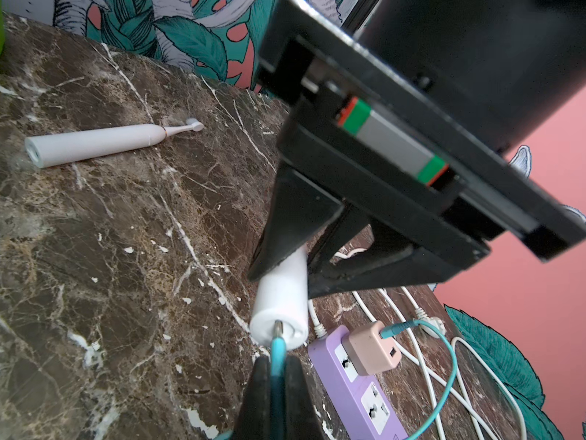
the pink adapter near (372, 349) to the bench near (78, 266) depth separation	70 mm
more remote of the plug near (278, 352) and the purple strip near (355, 385)	the purple strip
the point at (375, 169)-the brush near (281, 304) closer to camera	the point at (375, 169)
